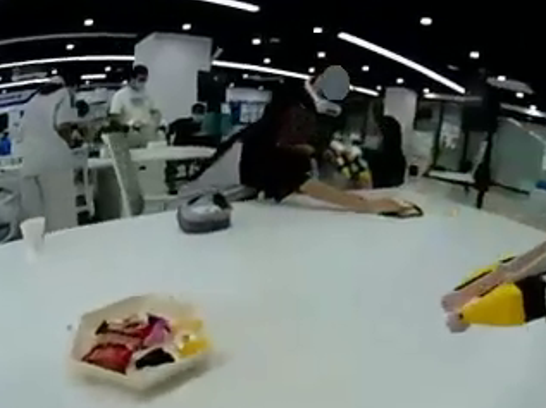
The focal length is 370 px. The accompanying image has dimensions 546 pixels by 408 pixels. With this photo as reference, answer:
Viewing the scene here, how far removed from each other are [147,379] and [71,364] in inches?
4.39

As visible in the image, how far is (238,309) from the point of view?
1.516 ft

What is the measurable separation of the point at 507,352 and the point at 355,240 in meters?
0.364

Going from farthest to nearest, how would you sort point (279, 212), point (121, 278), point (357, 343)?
1. point (279, 212)
2. point (121, 278)
3. point (357, 343)

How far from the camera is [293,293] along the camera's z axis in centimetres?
50.1

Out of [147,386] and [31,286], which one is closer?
[147,386]

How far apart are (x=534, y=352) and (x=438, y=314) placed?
0.505ft

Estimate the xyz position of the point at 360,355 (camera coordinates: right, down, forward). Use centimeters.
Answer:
(9.9, 17.0, 37.9)

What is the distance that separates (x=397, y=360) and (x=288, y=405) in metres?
0.142

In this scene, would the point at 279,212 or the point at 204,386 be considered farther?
the point at 279,212

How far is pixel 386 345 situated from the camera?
0.396 m

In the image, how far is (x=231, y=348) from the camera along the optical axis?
390 millimetres

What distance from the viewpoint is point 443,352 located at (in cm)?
38.1

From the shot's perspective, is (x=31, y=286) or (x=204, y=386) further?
(x=31, y=286)

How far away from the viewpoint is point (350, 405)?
308mm

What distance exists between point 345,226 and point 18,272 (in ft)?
2.145

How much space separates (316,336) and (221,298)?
14.5 centimetres

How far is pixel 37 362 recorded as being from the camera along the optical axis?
34.1 cm

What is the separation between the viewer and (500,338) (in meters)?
0.400

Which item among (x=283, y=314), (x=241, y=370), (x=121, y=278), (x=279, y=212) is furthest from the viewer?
(x=279, y=212)

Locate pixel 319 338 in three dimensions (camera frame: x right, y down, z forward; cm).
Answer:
(5.4, 15.8, 40.9)

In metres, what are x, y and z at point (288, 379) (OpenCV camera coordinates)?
(0.014, 0.179, 0.344)

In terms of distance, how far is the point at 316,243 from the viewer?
2.169ft
